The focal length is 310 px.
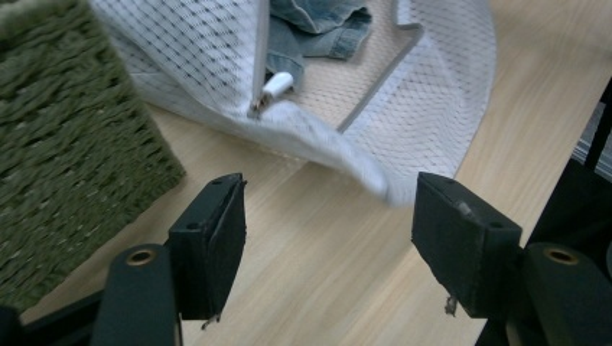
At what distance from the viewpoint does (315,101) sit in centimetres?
22.8

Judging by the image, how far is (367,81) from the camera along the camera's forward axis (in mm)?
242

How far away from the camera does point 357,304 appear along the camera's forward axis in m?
0.16

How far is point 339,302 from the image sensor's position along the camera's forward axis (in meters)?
0.16

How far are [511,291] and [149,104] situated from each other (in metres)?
0.22

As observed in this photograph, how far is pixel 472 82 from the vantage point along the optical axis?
24.2 cm

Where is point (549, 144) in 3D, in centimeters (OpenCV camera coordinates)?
(18.5, -2.1, 23.5)

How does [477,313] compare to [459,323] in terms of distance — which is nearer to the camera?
[477,313]

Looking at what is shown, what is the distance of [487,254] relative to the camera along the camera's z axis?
0.07 meters

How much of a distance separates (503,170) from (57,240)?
0.26 meters

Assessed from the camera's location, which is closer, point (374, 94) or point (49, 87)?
point (49, 87)

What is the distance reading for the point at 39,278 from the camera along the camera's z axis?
14.3 centimetres

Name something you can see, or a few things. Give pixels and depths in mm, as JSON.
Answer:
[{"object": "green woven plastic basket", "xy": [64, 144], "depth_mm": 116}]

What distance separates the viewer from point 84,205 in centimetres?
14.0

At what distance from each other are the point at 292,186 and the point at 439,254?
0.12 metres

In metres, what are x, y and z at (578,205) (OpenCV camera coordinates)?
(0.249, 0.030, 0.282)

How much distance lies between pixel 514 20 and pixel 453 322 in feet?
0.97

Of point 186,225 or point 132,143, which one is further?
point 132,143
